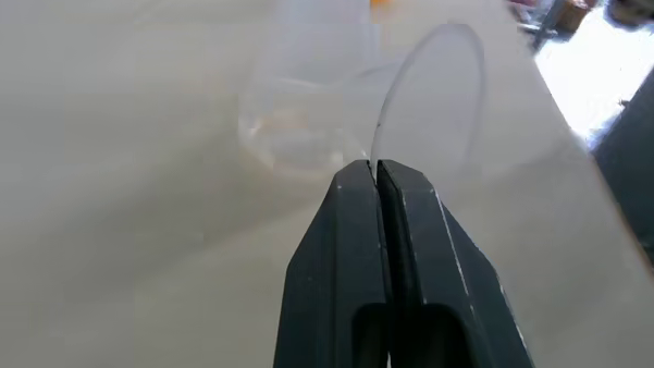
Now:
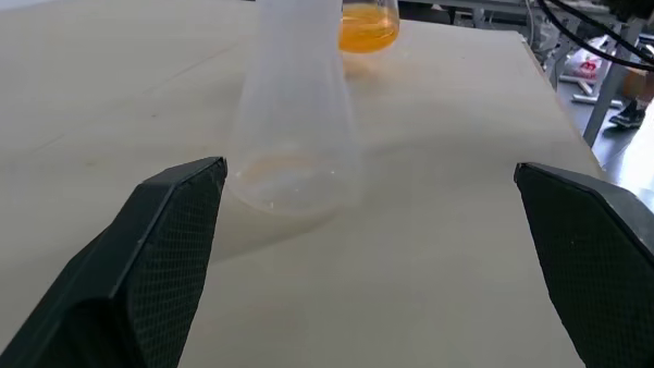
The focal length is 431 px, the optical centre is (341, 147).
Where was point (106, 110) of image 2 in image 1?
[90, 43]
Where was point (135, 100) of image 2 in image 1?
[118, 31]
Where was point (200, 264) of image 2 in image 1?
on the gripper
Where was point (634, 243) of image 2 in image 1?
on the gripper
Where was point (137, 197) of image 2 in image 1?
on the gripper
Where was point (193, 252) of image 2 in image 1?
on the gripper
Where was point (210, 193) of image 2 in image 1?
on the gripper
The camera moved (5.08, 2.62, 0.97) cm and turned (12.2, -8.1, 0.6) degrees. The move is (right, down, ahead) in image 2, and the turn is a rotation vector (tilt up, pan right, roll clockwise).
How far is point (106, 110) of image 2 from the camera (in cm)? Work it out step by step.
Match in image 1: (90, 43)
Lens distortion: small
Corrected for the turn = (90, 43) rotated by (-12.2, 8.1, -0.6) degrees = (171, 143)
Disparity in x = 171 - 106 = 65 px
Pixels from centre = 171 - 341 = -170 px
Depth = (focal length × move right - pixels from centre × move ahead) / disparity = (431 × 5.08 - (-170) × 0.97) / 65 = (2189.48 - (-164.9)) / 65 = 2354.38 / 65 = 36.2 cm
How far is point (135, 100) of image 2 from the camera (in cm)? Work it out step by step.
Match in image 1: (118, 31)
Lens distortion: small
Corrected for the turn = (118, 31) rotated by (-12.2, 8.1, -0.6) degrees = (196, 131)
Disparity in x = 196 - 135 = 61 px
Pixels from centre = 196 - 341 = -145 px
Depth = (focal length × move right - pixels from centre × move ahead) / disparity = (431 × 5.08 - (-145) × 0.97) / 61 = (2189.48 - (-140.65)) / 61 = 2330.13 / 61 = 38.2 cm
